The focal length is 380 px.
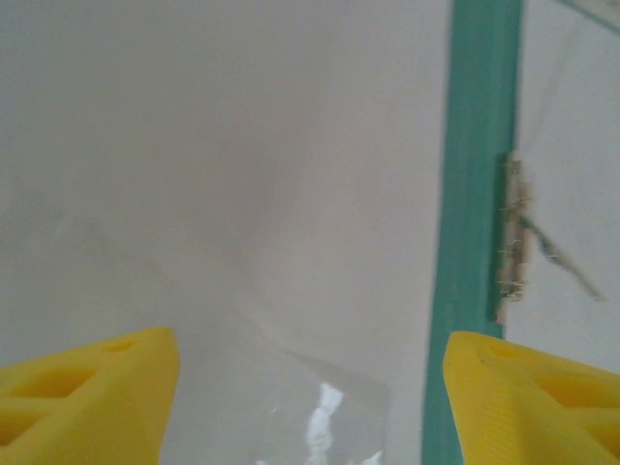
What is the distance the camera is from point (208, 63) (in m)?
0.145

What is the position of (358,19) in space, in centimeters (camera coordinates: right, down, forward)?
(2.3, -9.7, 17.4)

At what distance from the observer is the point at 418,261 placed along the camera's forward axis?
19.2 cm

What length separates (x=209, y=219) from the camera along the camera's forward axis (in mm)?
146

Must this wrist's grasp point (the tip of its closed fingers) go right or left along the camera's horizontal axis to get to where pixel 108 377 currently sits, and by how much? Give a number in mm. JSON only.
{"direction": "left", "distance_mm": 37}

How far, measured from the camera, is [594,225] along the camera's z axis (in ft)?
0.861

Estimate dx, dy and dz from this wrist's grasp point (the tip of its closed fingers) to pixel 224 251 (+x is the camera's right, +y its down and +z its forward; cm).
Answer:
(-3.4, -2.2, 5.4)

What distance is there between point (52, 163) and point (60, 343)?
6.0cm

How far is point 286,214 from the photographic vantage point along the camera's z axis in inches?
6.31

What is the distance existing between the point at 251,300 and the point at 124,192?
63 millimetres

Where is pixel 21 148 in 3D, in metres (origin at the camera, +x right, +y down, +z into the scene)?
(-0.092, -0.026, 0.120)

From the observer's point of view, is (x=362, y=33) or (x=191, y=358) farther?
(x=362, y=33)

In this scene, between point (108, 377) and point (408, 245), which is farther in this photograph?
point (408, 245)

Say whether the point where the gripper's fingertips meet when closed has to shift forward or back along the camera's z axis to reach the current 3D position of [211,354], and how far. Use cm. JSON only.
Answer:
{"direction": "forward", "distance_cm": 5.3}

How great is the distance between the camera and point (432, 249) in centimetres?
19.6

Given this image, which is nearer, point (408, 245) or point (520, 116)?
point (408, 245)

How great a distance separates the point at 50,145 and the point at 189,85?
0.169ft

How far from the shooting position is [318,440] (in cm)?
16.9

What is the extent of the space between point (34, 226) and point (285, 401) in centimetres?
11.6

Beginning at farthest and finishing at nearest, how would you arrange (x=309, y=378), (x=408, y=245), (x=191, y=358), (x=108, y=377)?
(x=408, y=245)
(x=309, y=378)
(x=191, y=358)
(x=108, y=377)

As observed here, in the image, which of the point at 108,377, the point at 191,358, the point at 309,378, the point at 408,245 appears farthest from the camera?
the point at 408,245

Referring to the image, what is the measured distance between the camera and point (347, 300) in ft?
0.571

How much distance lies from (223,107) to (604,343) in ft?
1.003

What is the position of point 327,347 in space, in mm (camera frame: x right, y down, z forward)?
(9, 52, 170)

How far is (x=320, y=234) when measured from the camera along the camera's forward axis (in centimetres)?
16.7

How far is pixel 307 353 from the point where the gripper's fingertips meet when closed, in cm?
7.5
